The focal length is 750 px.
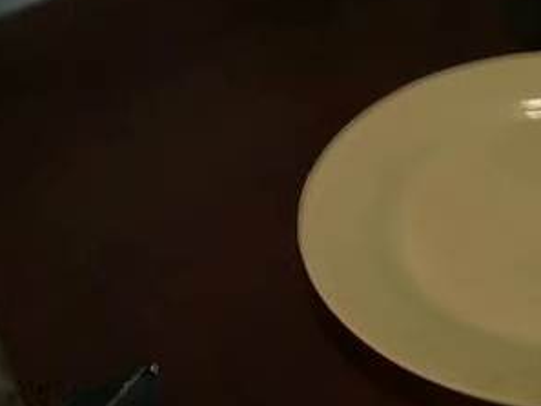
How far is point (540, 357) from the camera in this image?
0.816 feet

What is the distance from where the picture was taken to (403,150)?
0.348m

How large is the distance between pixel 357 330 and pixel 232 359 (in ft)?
0.180

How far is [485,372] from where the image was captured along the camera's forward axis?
0.242 m

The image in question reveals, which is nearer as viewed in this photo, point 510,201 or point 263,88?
point 510,201

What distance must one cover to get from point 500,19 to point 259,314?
25.1 cm

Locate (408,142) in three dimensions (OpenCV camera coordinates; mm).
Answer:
(65, -28, 351)

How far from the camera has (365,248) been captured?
0.303 meters

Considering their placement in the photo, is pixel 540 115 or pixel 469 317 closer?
pixel 469 317

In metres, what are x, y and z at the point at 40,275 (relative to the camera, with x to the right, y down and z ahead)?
(-0.108, 0.035, 0.356)

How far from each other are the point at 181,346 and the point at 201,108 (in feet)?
0.582

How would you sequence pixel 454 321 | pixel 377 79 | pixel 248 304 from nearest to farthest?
1. pixel 454 321
2. pixel 248 304
3. pixel 377 79

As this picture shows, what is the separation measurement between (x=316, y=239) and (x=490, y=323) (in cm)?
7.8

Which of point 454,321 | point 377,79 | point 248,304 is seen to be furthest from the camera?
point 377,79

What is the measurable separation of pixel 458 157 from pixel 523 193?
0.038m

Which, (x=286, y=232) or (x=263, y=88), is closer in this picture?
(x=286, y=232)

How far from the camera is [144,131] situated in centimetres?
43.2

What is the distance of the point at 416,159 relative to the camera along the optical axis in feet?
1.132

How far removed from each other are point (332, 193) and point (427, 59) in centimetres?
14.3

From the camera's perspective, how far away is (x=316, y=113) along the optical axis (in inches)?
16.15

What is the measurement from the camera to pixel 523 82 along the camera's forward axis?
1.195 ft

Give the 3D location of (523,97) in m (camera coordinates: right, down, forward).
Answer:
(0.122, -0.051, 0.361)

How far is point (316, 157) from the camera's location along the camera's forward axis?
14.94 inches
